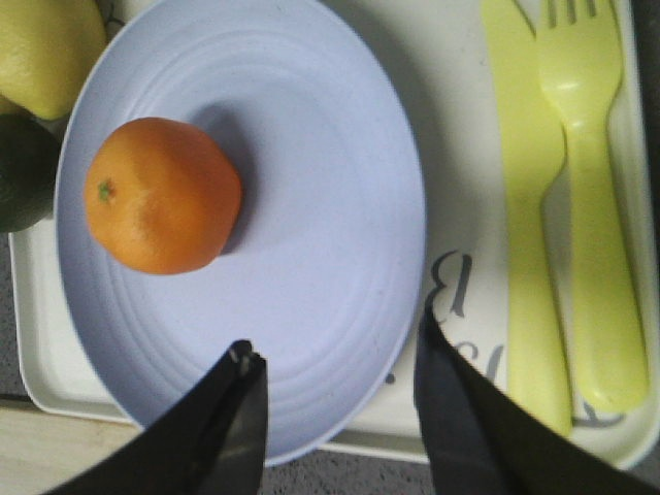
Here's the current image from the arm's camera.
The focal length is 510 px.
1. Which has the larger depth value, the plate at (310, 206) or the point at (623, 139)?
the plate at (310, 206)
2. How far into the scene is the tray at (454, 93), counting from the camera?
20.6 cm
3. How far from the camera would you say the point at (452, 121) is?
20.7 cm
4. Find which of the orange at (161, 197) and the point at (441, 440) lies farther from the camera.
the orange at (161, 197)
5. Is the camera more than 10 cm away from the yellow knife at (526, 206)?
yes
